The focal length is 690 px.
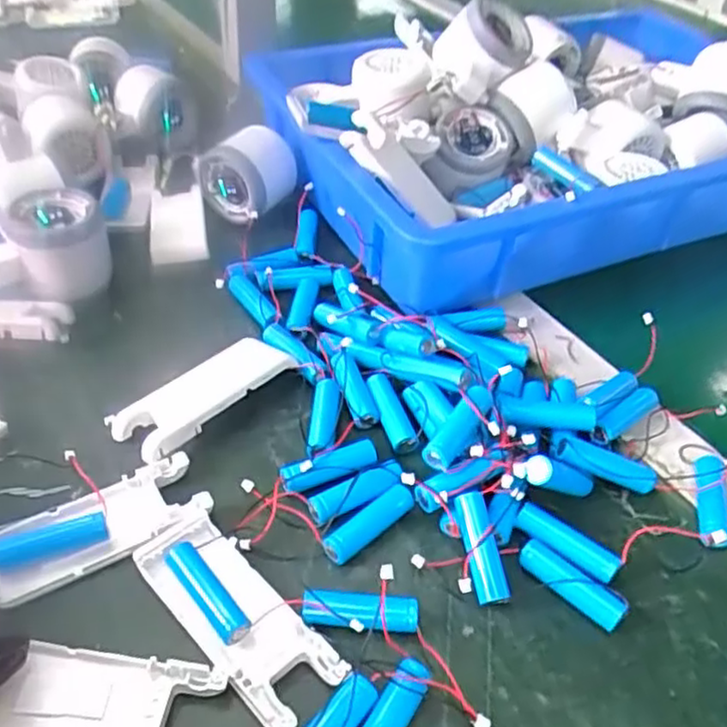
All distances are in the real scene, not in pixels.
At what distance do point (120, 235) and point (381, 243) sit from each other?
19.2 cm

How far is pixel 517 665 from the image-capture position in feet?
0.963

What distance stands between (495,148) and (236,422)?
0.920ft

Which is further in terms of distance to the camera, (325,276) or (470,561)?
(325,276)

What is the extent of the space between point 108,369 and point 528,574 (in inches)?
10.45

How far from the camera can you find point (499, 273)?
0.442 m

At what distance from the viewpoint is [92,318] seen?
440 mm

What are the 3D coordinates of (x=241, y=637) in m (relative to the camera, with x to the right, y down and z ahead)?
(-0.051, 0.115, 0.283)

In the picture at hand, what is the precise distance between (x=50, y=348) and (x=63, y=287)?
0.045m

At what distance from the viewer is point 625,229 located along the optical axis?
0.467 meters

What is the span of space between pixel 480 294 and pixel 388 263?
0.064 m

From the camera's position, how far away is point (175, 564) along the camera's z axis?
30.4 cm

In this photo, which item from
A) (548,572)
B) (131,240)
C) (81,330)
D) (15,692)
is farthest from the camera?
(131,240)

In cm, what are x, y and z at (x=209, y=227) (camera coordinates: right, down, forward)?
(-12.1, -10.7, 54.4)

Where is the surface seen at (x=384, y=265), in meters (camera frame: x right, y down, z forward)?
(0.013, -0.062, 0.443)

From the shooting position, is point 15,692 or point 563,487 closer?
point 15,692

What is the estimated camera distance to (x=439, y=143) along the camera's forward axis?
49.6cm

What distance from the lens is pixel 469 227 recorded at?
1.268 ft

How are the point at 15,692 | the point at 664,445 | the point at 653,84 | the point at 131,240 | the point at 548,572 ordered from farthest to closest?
the point at 653,84 > the point at 131,240 > the point at 664,445 > the point at 548,572 > the point at 15,692

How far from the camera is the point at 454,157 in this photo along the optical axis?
0.507 meters

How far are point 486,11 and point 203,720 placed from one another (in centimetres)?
48.6

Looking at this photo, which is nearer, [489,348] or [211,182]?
[489,348]

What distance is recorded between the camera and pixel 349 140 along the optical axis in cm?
42.7
